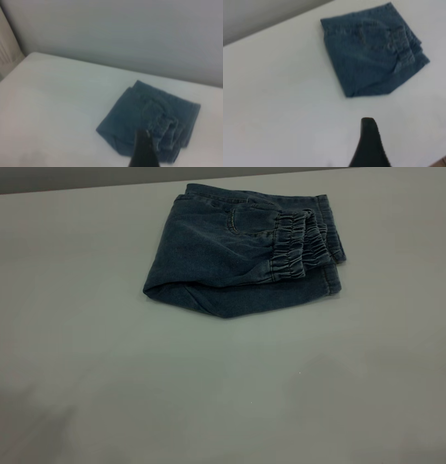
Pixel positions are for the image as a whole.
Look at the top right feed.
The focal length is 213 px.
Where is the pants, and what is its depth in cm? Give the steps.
Position in the image: (369, 52)
Edges: (332, 65), (413, 33)
Span in pixels = √((413 - 332)² + (65 - 33)²) = 87 px
Physical span ≈ 26.9 cm
Distance from the camera = focal length · physical span / span in pixels = 213 · 26.9 / 87 = 65.9 cm
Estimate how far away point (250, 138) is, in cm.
55.3
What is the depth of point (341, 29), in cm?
65.3
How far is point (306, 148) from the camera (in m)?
0.549
